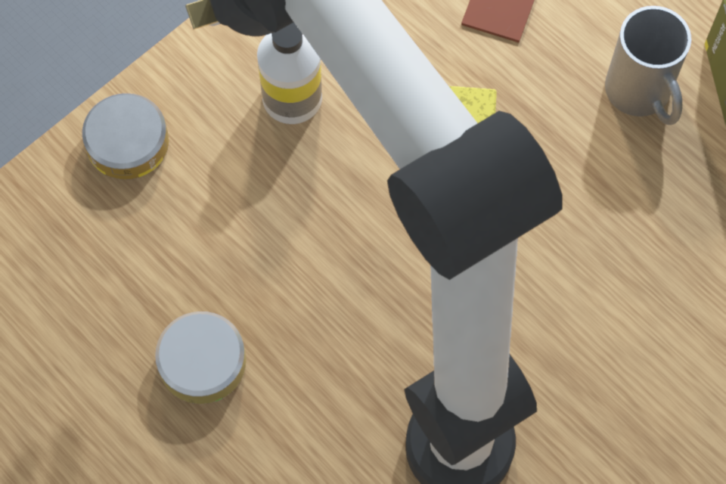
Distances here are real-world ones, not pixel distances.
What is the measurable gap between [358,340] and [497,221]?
0.563 metres

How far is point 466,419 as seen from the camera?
130.1cm

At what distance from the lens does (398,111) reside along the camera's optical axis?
3.396 ft

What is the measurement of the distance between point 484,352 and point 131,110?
567 mm

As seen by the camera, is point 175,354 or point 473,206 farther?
point 175,354

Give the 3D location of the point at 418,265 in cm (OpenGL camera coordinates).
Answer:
(5.6, -2.3, -156.2)

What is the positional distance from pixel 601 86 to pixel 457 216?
705mm

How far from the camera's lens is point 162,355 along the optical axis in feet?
4.882

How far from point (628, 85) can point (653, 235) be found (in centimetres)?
15.3

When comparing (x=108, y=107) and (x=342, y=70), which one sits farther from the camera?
(x=108, y=107)

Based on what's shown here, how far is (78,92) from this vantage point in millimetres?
2493

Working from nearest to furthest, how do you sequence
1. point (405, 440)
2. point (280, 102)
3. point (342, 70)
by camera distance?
point (342, 70) → point (405, 440) → point (280, 102)

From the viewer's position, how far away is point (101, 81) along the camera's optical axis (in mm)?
2501

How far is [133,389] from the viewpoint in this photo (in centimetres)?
151.2

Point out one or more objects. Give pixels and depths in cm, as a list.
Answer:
- bottle [290, 76]: 153.2 cm

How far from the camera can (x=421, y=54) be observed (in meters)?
1.074

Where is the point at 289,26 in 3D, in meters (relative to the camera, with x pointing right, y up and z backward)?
(-0.071, 0.209, -1.513)

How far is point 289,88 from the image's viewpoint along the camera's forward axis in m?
1.548
